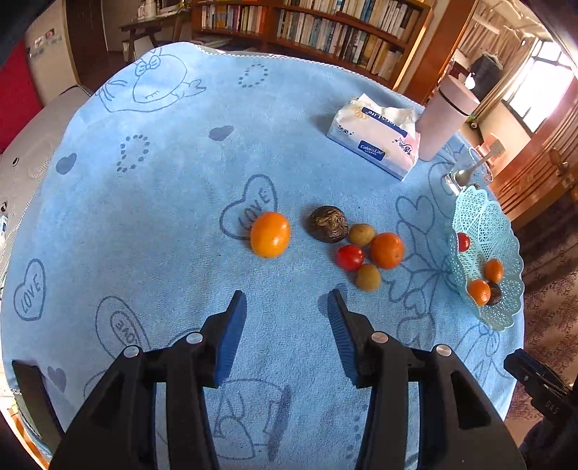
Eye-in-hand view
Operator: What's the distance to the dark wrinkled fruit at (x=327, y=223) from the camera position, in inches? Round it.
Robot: 8 inches.
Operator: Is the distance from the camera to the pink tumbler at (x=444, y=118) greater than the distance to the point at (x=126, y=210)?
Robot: Yes.
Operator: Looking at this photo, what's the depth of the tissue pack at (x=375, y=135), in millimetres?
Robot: 253 millimetres.
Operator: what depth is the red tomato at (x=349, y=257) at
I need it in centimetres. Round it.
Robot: 21 centimetres.
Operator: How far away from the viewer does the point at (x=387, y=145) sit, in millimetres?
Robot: 253 millimetres.
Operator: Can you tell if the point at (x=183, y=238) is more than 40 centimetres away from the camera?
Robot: No.
